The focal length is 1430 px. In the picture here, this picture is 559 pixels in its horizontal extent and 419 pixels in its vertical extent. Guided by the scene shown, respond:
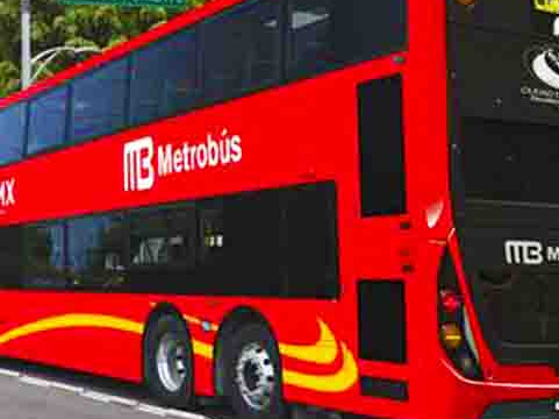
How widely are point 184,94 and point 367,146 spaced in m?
4.07

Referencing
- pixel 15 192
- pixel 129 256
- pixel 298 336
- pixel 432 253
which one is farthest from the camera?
pixel 15 192

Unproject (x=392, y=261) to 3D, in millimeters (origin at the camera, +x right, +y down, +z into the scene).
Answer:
(953, 435, 12215)

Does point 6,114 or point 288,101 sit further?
point 6,114

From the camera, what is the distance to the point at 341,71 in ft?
42.8

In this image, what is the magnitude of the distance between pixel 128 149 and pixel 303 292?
15.2 ft

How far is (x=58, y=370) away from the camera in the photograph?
22718mm

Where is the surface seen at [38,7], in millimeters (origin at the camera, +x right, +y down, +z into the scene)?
(-6468, -5417, 38007)

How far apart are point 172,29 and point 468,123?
217 inches

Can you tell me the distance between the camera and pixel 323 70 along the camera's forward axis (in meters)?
13.3

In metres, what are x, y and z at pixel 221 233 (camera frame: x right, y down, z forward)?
(-0.62, 0.25, 15.32)

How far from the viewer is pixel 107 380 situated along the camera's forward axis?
20768mm

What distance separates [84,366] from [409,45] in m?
8.96

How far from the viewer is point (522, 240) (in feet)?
39.6

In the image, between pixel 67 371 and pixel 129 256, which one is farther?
pixel 67 371

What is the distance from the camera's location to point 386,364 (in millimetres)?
12325

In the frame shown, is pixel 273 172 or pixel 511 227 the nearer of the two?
pixel 511 227

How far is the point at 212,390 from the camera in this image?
15.7 metres

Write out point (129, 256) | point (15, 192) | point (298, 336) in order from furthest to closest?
point (15, 192), point (129, 256), point (298, 336)

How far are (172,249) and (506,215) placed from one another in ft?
18.0

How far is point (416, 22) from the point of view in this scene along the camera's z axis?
12.0 m

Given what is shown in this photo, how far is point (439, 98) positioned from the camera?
11.8m

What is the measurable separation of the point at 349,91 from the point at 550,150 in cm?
185
